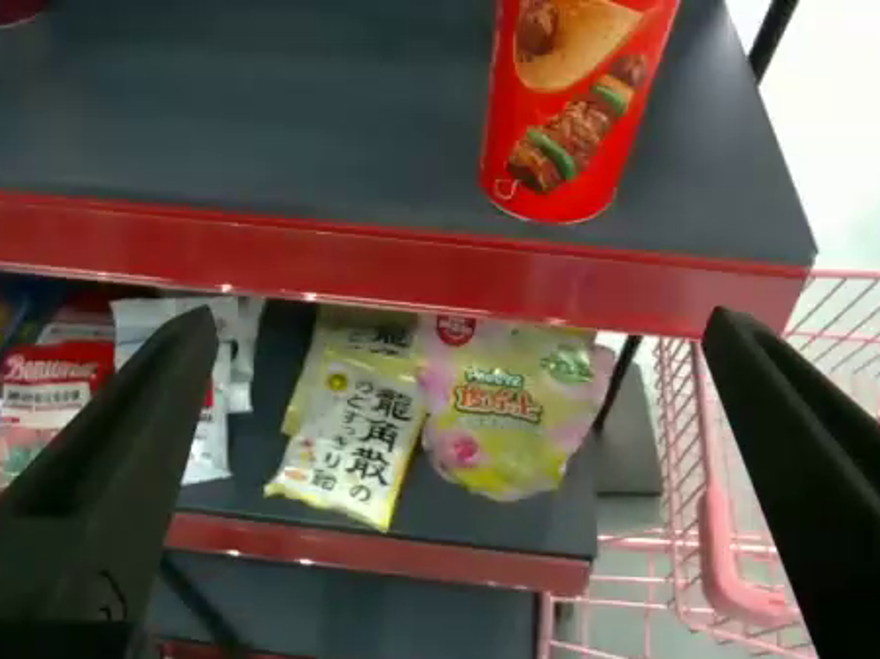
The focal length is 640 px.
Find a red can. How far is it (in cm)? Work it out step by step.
Location: (578, 98)
Endpoints: (491, 98), (640, 115)
Apparent span = sqrt((640 - 491)^2 + (115 - 98)^2) = 150 px
True span ≈ 5.9 cm
Distance from the camera = focal length * true span / apparent span = 640 * 5.9 / 150 = 25.2 cm
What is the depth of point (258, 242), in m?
0.303
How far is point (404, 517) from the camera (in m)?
0.640
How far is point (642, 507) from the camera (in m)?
1.148
